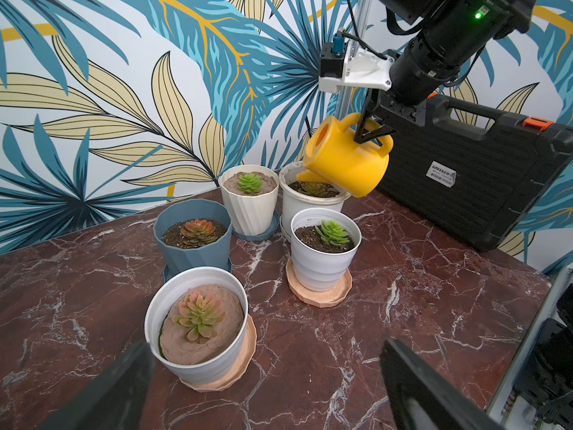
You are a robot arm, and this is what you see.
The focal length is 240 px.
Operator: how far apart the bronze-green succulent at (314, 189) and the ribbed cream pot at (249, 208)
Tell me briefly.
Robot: It comes to 6.2 inches.
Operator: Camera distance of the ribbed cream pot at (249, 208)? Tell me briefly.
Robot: 20.3 inches.
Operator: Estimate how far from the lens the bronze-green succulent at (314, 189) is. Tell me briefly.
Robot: Maybe 22.3 inches.
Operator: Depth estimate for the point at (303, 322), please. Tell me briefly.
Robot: Maybe 17.5 inches.
